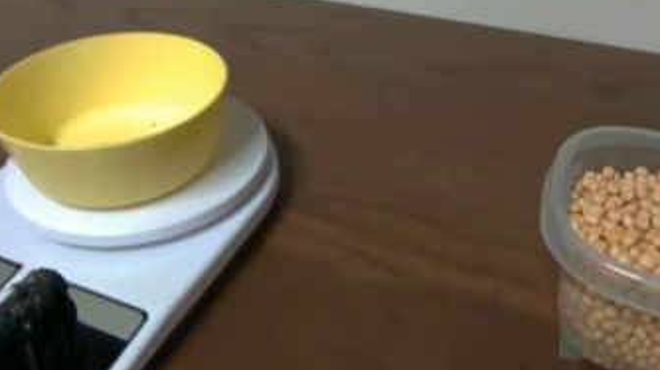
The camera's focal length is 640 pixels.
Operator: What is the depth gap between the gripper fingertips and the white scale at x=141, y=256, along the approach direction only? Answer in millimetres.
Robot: 178mm
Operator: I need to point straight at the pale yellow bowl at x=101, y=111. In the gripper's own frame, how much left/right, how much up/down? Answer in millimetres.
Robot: left: 167mm; down: 85mm
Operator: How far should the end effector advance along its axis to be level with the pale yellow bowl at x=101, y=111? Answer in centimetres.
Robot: 26.2cm
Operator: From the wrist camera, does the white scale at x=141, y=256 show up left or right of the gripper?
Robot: left
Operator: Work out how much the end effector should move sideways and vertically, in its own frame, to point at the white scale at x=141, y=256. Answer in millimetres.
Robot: left: 120mm; down: 122mm
